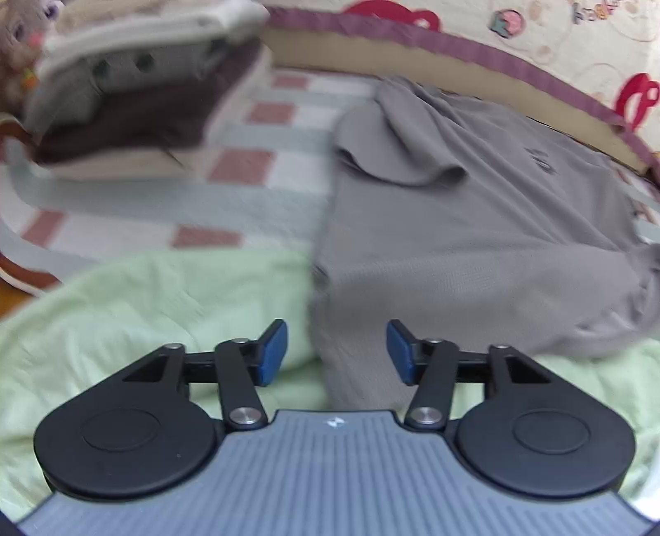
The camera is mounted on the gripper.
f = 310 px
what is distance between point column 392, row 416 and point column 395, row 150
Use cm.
37.2 centimeters
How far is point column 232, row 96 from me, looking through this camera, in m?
0.364 meters
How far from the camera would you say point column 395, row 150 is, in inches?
15.0 inches
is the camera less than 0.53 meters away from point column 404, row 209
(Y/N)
Y
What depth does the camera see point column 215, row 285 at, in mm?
205 millimeters
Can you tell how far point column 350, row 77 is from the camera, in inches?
20.8 inches
